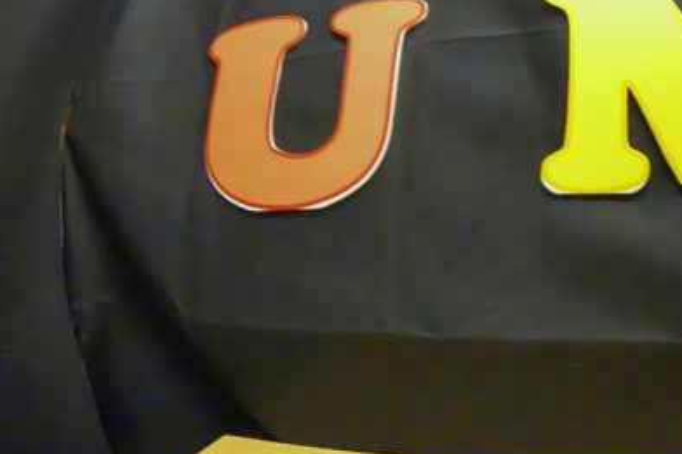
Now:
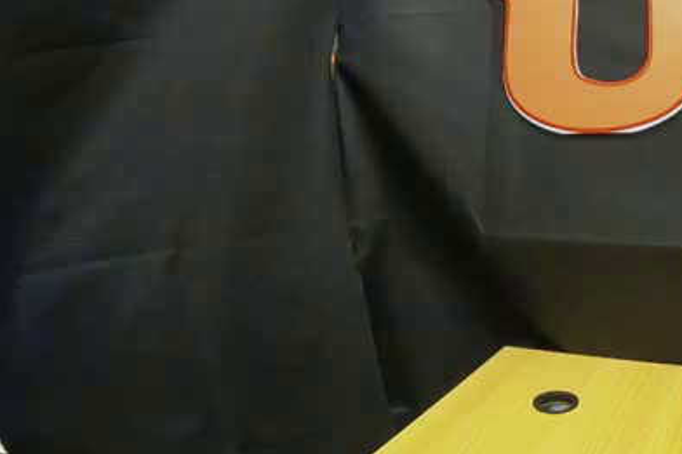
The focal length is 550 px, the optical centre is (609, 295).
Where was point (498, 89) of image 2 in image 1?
[200, 163]
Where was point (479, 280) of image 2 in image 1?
[191, 365]
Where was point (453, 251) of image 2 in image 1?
[163, 334]
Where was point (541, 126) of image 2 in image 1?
[235, 203]
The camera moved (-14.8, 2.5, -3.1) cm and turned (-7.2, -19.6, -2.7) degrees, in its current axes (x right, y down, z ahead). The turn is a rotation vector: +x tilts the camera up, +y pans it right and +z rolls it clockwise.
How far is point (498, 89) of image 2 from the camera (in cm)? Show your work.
Same point in image 1: (200, 163)
Lens distortion: too large to triangulate
Depth by eye ≈ 67.4 cm
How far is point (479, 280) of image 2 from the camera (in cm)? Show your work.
Same point in image 1: (191, 365)
Lens distortion: too large to triangulate
Depth by eye ≈ 74.1 cm
